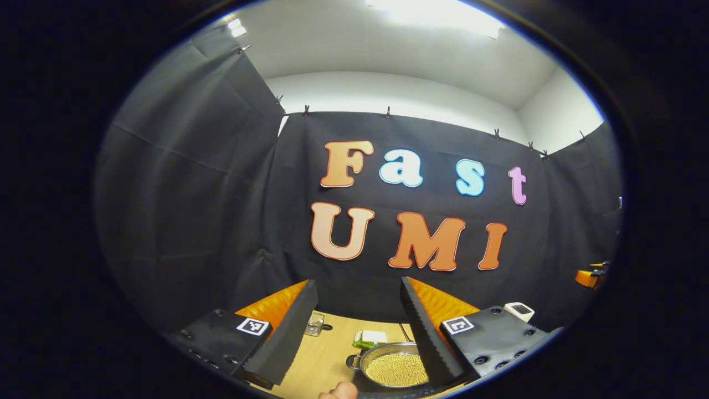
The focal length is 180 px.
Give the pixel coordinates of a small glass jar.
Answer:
(314,325)

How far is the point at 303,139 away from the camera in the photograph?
40.87 inches

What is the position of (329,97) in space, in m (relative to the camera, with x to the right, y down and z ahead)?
(-0.224, -1.080, 1.345)

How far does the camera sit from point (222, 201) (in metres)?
0.579

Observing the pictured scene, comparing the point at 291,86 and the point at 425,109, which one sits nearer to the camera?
the point at 425,109

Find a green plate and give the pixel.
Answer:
(360, 343)

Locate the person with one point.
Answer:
(339, 391)

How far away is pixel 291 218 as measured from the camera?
3.092 ft

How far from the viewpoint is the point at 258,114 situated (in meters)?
0.721

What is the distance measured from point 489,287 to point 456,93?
2.083 meters

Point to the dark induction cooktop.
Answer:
(388, 392)

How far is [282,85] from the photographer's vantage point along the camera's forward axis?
4.845 ft

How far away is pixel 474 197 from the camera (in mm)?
813

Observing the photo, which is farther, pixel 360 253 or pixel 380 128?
pixel 380 128

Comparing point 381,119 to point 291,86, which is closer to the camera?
point 381,119

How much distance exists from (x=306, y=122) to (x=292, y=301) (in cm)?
122.5

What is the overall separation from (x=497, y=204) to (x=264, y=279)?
1.437m

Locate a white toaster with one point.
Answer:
[519,311]

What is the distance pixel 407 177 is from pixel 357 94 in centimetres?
109.5

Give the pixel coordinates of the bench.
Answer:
[324, 354]

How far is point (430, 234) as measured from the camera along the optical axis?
815mm

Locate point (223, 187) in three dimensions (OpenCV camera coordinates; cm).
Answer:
(-53.3, -6.7, 57.6)

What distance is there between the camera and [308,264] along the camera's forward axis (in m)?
0.884
